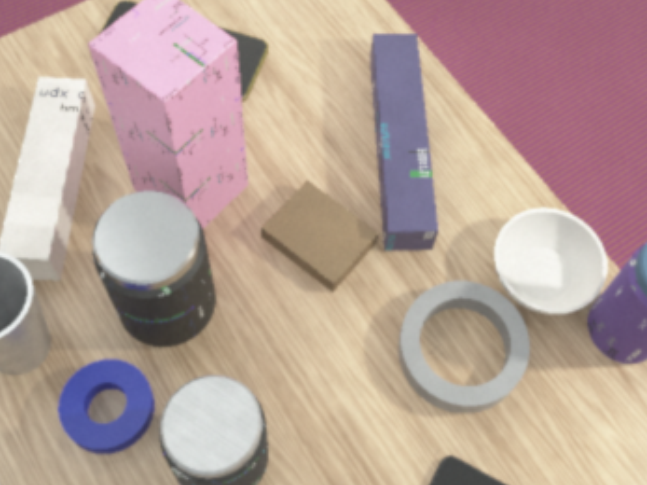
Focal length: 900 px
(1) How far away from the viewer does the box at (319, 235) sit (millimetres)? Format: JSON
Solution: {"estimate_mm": 782}
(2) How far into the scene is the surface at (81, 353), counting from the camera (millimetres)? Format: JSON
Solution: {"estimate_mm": 754}
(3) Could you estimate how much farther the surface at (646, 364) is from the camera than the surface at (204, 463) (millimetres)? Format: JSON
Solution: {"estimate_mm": 147}
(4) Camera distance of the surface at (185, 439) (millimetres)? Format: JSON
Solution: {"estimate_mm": 621}
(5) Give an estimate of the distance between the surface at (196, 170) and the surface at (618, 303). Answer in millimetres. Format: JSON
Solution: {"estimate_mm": 347}
